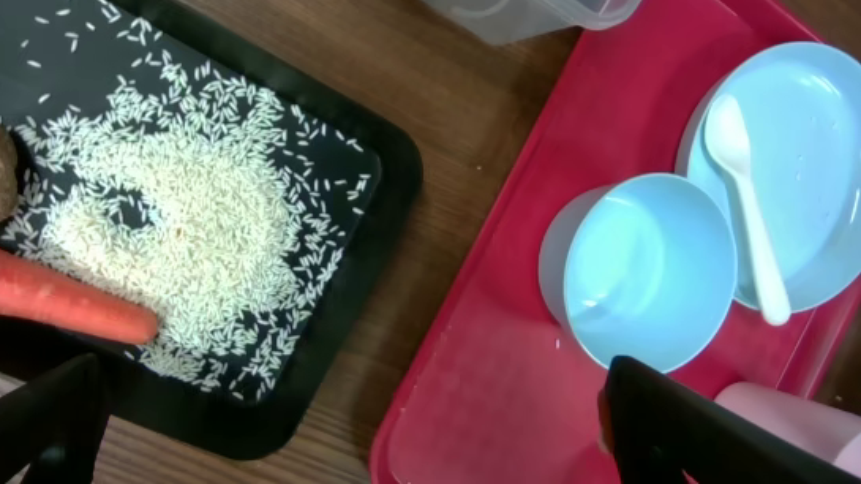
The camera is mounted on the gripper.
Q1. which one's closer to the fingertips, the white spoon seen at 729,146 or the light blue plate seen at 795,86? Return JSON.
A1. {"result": "white spoon"}

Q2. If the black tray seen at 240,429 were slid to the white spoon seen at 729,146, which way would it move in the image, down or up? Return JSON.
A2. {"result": "up"}

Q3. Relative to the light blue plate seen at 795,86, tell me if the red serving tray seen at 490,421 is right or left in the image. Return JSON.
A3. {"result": "left"}

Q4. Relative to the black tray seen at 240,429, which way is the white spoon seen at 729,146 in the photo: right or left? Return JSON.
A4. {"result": "right"}

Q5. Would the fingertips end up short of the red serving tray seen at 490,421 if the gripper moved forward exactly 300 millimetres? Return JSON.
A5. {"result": false}

